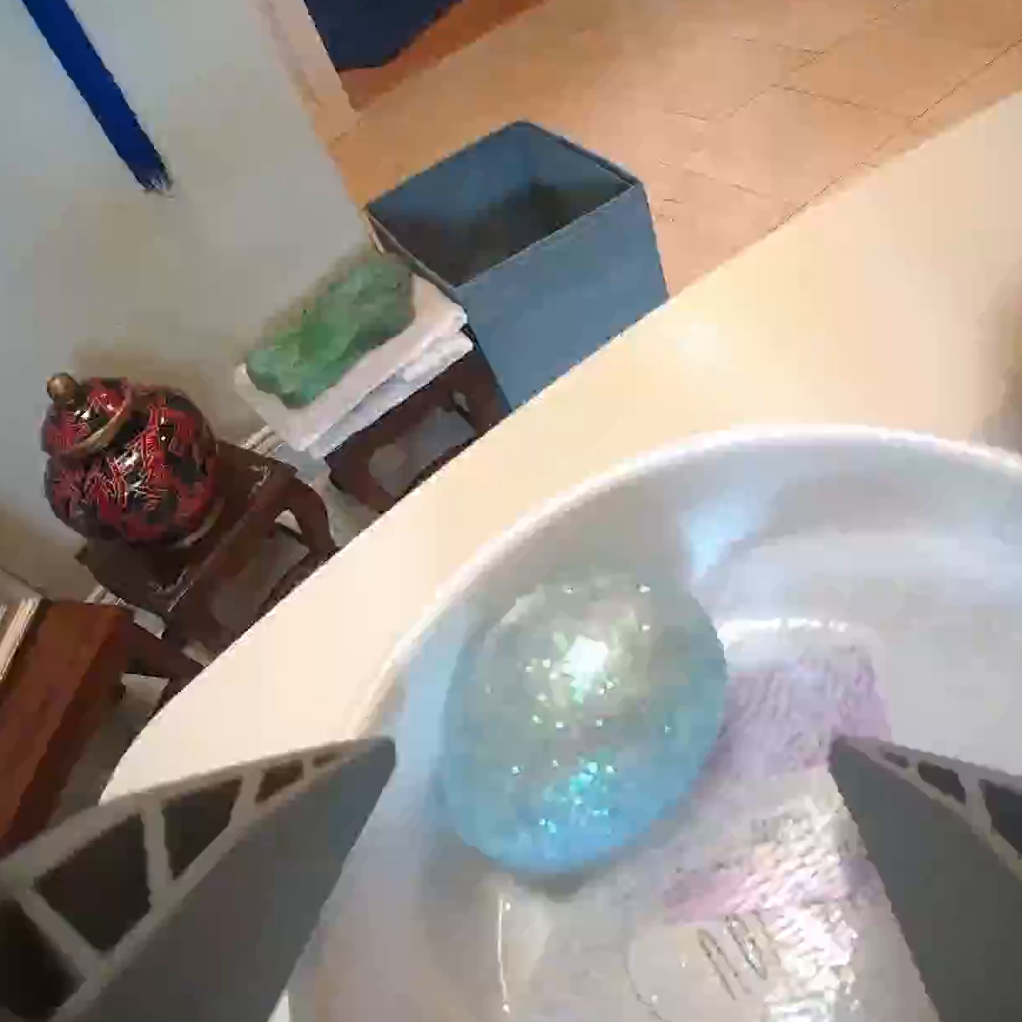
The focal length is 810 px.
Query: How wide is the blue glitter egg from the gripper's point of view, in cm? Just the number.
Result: 4.4
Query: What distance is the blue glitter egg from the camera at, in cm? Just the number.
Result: 12.0
